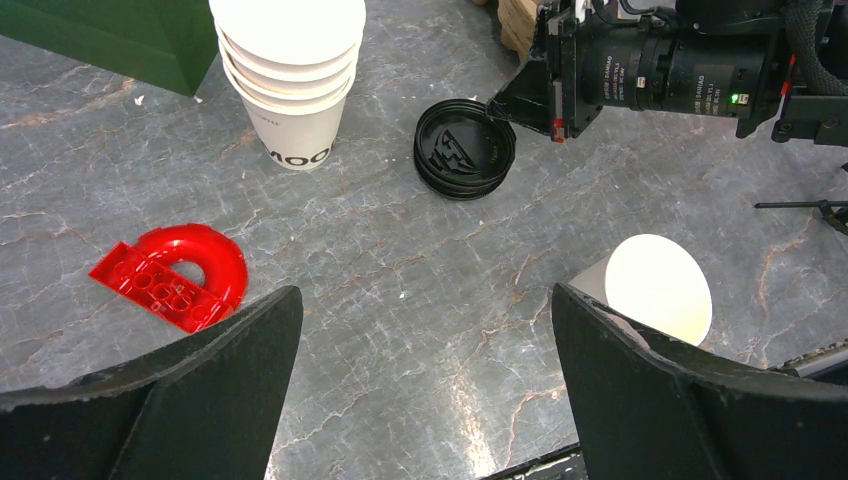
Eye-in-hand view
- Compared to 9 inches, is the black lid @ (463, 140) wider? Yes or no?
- No
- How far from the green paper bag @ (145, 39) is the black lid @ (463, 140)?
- About 10.6 inches
